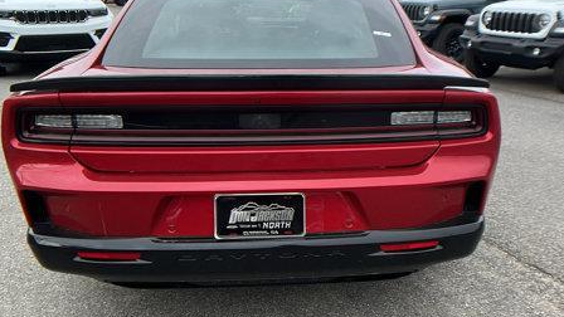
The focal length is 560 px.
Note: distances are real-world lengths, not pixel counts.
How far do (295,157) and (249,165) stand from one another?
0.56 ft

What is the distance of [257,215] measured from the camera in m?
2.14

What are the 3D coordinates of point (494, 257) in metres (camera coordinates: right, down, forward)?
(1.24, 0.58, 3.21)

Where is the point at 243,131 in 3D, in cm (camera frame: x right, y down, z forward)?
(-14, -10, 210)

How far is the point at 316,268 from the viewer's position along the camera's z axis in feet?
7.13

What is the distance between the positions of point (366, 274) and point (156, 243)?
32.9 inches

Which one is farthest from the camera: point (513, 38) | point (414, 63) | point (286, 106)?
point (513, 38)

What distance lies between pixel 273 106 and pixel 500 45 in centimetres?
737

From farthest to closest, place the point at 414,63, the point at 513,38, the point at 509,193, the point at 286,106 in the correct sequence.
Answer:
the point at 513,38, the point at 509,193, the point at 414,63, the point at 286,106

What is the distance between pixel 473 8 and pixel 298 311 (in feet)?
32.4

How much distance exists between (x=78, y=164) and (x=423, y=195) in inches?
51.6

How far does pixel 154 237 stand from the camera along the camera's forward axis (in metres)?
2.16

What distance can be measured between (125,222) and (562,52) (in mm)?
7662

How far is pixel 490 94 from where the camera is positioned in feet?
7.35

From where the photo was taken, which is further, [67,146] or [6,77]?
[6,77]

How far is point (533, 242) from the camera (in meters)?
3.41

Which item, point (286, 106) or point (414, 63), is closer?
point (286, 106)

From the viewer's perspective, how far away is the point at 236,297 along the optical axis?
9.44 ft

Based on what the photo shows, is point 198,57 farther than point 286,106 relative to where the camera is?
Yes

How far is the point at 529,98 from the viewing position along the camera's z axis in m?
8.12

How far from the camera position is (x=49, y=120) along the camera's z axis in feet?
7.12

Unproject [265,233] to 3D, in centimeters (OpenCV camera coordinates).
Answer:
(-6, 29, 216)

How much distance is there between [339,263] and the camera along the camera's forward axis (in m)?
2.17
